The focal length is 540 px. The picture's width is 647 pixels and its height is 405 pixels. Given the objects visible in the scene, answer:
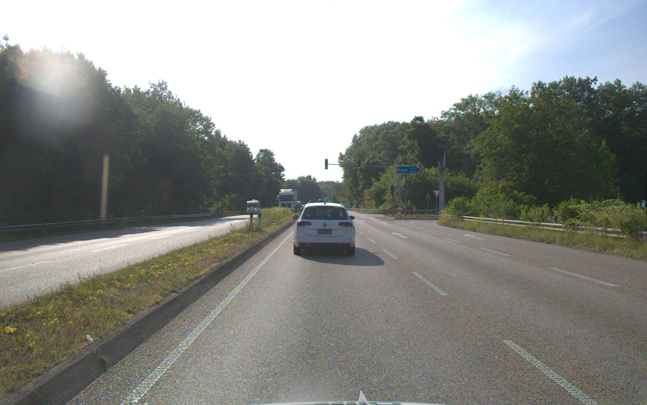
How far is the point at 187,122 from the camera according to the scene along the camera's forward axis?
70550 mm

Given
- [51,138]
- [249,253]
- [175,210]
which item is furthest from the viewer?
[175,210]

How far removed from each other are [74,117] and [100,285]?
3715 centimetres

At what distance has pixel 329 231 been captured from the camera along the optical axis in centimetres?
1440

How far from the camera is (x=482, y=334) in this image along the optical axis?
21.0 ft

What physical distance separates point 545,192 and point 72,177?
36.4 m

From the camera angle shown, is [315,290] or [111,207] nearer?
[315,290]

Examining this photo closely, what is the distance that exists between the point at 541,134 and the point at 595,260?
99.1 feet

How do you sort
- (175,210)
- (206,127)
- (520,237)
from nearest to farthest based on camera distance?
(520,237)
(175,210)
(206,127)

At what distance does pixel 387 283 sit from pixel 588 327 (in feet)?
13.6

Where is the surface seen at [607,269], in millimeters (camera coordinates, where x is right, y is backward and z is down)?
(6895, -13467, 1647)

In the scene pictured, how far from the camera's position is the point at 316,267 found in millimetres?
12831

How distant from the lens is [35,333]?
5.45 m

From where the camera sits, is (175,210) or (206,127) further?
(206,127)

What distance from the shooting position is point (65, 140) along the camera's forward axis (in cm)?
3786

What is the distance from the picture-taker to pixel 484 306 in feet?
26.9

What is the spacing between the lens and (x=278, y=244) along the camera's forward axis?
64.8ft

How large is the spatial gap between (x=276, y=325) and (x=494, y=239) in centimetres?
2004

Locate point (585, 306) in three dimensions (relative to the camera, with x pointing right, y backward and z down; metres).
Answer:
(3.95, -8.35, 1.57)

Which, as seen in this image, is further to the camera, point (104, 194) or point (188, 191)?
point (188, 191)

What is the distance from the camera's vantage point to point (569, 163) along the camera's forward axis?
44.0 metres

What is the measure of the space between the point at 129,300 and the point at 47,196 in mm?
37932

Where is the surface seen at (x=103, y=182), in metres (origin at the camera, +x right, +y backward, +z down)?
(-18.80, -45.39, -1.35)
